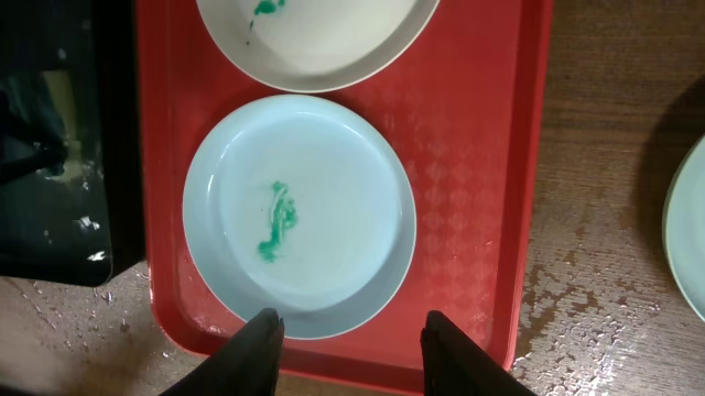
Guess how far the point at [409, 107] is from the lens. around 260 millimeters
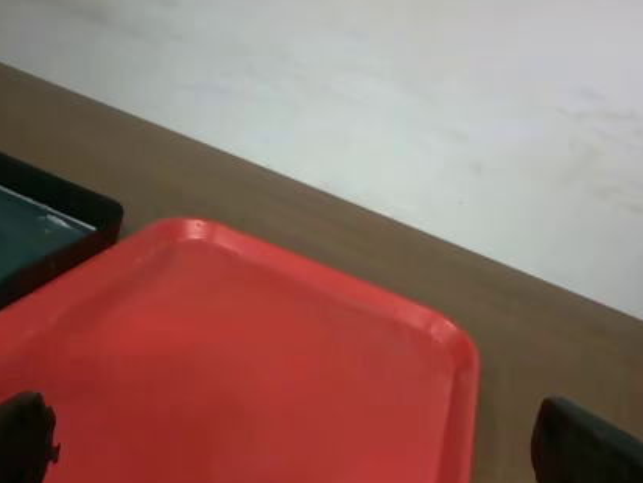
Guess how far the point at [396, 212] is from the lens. around 645 millimeters
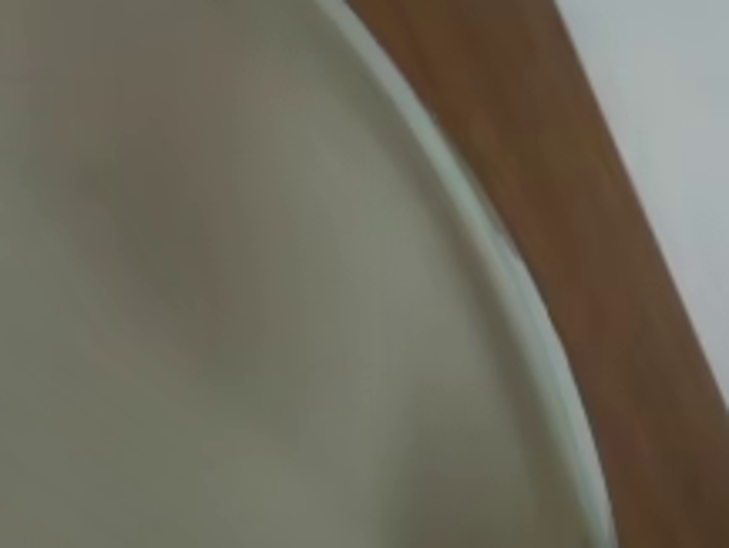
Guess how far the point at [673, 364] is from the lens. around 628 millimeters
